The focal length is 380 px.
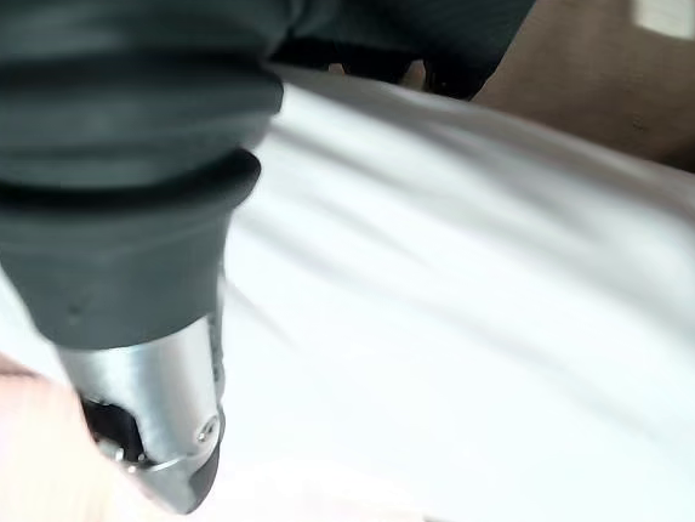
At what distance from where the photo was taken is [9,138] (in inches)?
3.74

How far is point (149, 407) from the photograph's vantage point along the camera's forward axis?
154 mm

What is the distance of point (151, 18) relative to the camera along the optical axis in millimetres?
94

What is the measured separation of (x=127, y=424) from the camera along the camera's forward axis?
15.5 cm

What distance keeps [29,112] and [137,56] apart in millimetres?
30

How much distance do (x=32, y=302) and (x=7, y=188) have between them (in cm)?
4.4

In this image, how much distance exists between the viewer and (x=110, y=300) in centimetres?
12.5

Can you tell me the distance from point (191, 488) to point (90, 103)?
0.187m

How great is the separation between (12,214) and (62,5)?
2.19 inches

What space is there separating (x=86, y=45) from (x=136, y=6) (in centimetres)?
1.5

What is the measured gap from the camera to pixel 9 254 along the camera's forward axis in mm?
112

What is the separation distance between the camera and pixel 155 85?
100 millimetres

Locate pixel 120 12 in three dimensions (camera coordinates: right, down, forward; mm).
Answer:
(-55, -60, 91)

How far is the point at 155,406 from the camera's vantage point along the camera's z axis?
155mm

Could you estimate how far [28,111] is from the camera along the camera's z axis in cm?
9.1

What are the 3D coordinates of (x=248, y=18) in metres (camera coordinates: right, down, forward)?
(-0.028, -0.068, 0.111)

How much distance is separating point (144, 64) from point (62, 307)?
0.087 m

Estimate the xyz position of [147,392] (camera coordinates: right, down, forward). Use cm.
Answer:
(-8.4, 5.5, 15.0)
